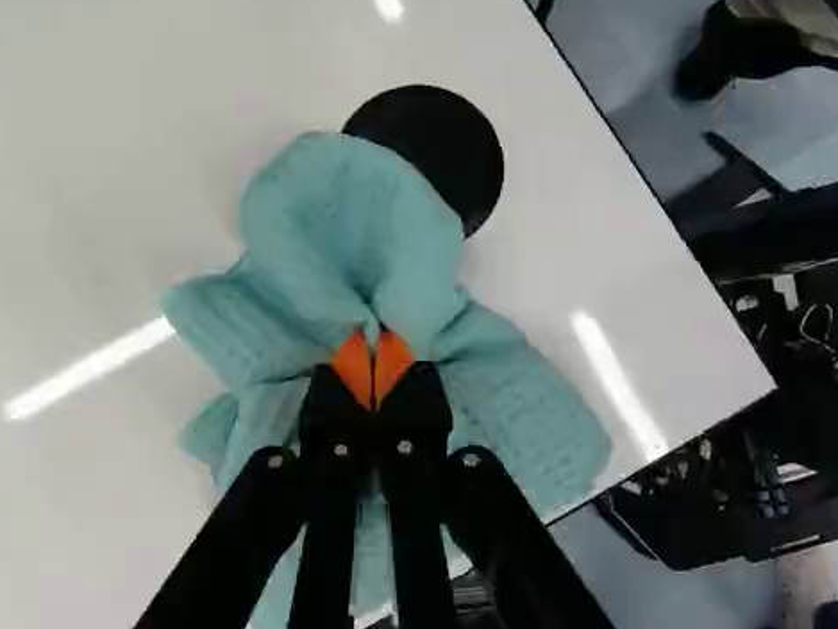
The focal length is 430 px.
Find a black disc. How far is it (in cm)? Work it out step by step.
Location: (447, 145)
Edge pixels: (378, 93), (499, 194)
Size in the image = √((499 - 378)² + (194 - 93)²) = 158 px
True size ≈ 8.3 cm
Distance from the camera = focal length × true size / size in the image = 430 × 8.3 / 158 = 22.6 cm
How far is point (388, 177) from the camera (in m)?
0.19
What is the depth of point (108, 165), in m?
0.23
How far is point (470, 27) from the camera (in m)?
0.23
